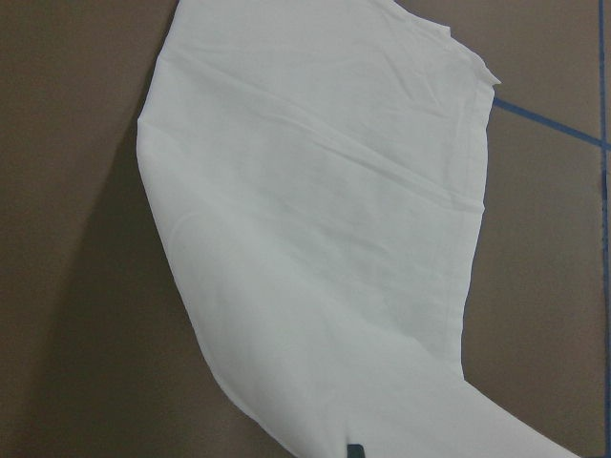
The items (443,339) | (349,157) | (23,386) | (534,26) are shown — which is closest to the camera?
(23,386)

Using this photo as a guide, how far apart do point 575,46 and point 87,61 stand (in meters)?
0.603

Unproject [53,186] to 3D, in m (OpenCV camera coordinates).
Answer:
(-0.173, -0.031, 0.304)

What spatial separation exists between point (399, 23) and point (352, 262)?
0.253m

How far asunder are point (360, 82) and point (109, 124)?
22.9 centimetres

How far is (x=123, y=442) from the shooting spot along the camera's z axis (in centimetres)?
30.5

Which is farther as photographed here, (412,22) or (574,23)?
(574,23)

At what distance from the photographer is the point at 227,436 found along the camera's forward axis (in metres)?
0.337

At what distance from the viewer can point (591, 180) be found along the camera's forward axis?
57.5 cm

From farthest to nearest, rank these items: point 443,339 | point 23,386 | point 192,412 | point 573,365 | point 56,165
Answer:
point 573,365 > point 443,339 > point 192,412 > point 56,165 > point 23,386

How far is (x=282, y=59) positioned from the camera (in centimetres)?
39.0

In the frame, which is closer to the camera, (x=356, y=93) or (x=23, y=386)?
(x=23, y=386)

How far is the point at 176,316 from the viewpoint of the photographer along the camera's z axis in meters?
0.330

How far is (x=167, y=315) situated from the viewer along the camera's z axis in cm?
32.7

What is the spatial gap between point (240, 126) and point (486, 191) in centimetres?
28.3

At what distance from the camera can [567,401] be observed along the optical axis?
508 mm

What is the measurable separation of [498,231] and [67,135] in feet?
1.394

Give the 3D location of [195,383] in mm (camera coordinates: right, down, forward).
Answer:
(-82, 113, 330)

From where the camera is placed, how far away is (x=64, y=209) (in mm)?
305

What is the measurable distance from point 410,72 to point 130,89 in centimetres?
27.3

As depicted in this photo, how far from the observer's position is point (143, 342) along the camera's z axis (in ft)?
1.042

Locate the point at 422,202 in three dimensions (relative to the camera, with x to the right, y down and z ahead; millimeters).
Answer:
(116, -29, 444)

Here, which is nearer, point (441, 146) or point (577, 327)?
point (441, 146)
